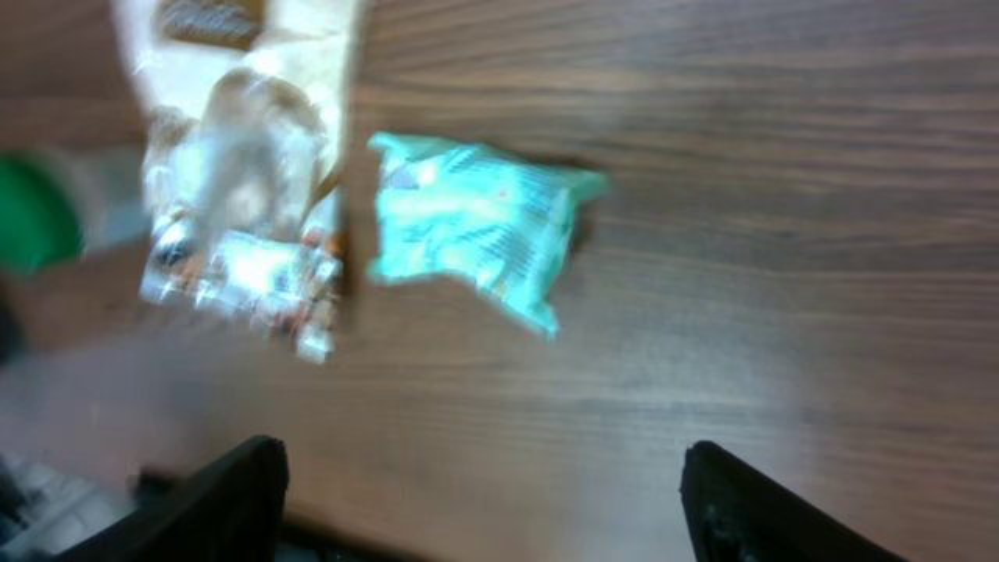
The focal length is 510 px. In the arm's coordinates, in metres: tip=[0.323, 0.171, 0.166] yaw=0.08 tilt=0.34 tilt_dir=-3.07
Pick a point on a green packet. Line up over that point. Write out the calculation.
Green packet: pixel (476, 208)
Going straight down, the gripper lands at: (618, 211)
Offset right in the picture: about -0.063 m
Offset up in the picture: about 0.001 m
Picture right, in the arm's axes = (cos(yaw), sin(yaw)) = (cos(0.08), sin(0.08)) = (0.997, 0.080)
Picture up, in the arm's axes = (-sin(yaw), cos(yaw)) = (-0.080, 0.997)
Move = offset right * picture right + offset up * picture up = -0.063 * (0.997, 0.080) + 0.001 * (-0.080, 0.997) = (-0.063, -0.004) m
Goal = tip + move = (0.323, 0.171) + (-0.063, -0.004) = (0.260, 0.167) m
Distance to move = sqrt((-0.063)^2 + (-0.004)^2) = 0.063 m
Lined up already (within 0.02 m)? 0.063 >= 0.02, so no
